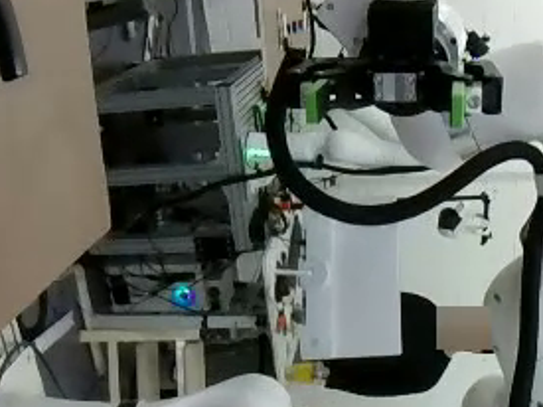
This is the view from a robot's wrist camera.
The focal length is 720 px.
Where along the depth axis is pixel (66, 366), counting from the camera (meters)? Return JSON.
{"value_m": 2.68}
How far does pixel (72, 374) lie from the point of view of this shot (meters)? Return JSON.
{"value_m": 2.72}
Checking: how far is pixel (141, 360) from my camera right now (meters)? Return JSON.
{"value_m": 3.02}
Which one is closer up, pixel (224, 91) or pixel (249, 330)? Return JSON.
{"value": "pixel (224, 91)"}
